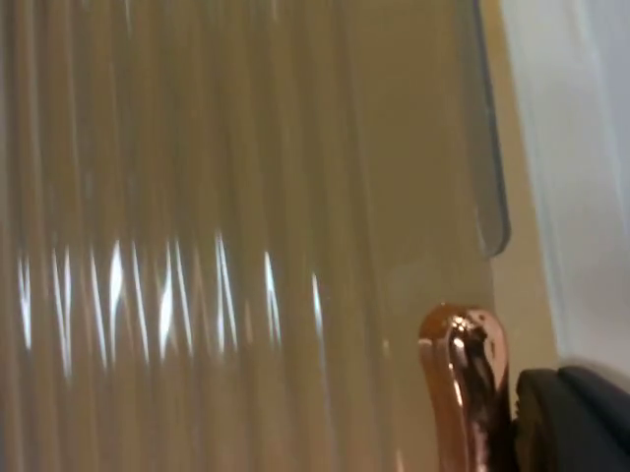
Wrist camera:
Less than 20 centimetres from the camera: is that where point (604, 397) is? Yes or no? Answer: yes
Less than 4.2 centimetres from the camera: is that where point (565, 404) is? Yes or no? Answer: no
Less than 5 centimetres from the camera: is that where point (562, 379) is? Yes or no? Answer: no
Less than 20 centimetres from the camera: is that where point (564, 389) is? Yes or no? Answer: yes
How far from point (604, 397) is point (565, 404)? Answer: ~8 millimetres
